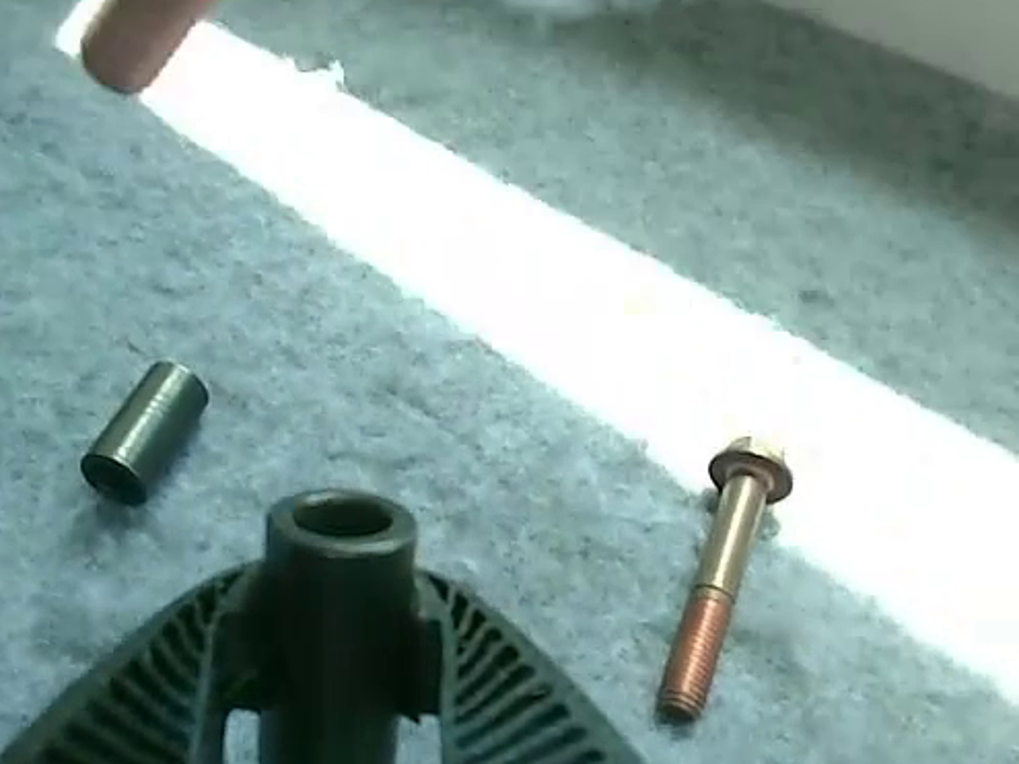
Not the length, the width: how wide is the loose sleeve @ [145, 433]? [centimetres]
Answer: around 1.7 centimetres
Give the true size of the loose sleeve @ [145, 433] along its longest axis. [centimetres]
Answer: around 3.7 centimetres
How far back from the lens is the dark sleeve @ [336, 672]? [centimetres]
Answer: around 11.3 centimetres
